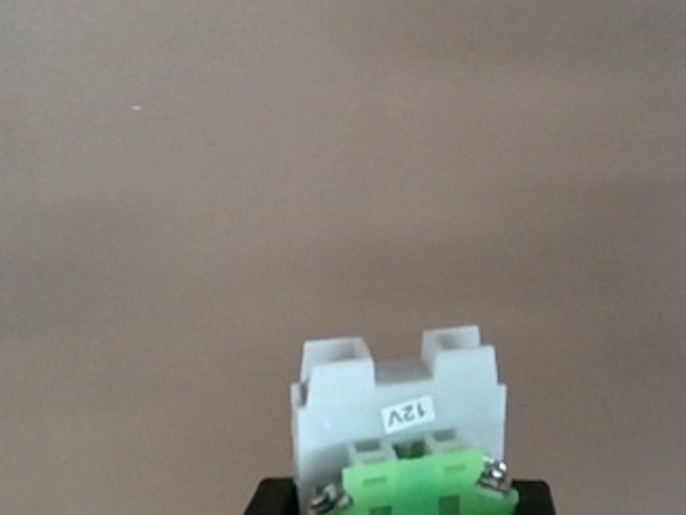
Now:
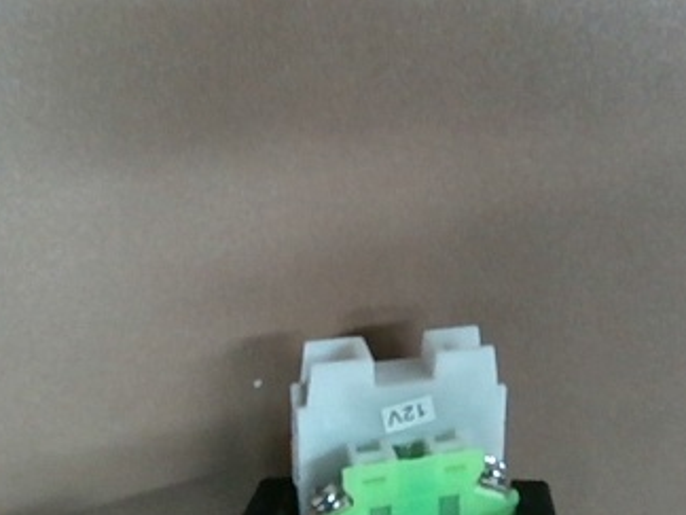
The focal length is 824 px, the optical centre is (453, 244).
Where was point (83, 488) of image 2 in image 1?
[39, 139]
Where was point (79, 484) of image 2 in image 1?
[37, 136]
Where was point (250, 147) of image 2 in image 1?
out of view
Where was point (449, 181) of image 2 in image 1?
[257, 16]
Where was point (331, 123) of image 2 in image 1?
out of view
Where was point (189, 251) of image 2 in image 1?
[109, 24]
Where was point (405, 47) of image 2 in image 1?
out of view
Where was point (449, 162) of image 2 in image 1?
[258, 6]
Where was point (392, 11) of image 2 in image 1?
out of view
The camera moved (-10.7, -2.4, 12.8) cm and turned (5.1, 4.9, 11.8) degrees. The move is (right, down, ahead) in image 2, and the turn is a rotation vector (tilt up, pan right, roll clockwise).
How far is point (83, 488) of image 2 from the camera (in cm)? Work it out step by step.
Same point in image 1: (39, 139)
Lens distortion: small
Without the rotation = (39, 139) rotated by (-5.1, -4.9, -11.8) degrees = (-58, 307)
Disparity in y = 307 - 488 = -181 px
Pixels from centre = 307 - 244 = 63 px
Depth = (focal length * move down - pixels from centre * move ahead) / disparity = (824 * (-2.4) - 63 * 12.8) / (-181) = (-1977.6 - 806.4) / (-181) = -2784 / (-181) = 15.4 cm
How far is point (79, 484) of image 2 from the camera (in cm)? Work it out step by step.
Same point in image 1: (37, 136)
Lens distortion: small
Without the rotation = (37, 136) rotated by (-5.1, -4.9, -11.8) degrees = (-60, 305)
Disparity in y = 305 - 484 = -179 px
Pixels from centre = 305 - 244 = 61 px
Depth = (focal length * move down - pixels from centre * move ahead) / disparity = (824 * (-2.4) - 61 * 12.8) / (-179) = (-1977.6 - 780.8) / (-179) = -2758.4 / (-179) = 15.4 cm
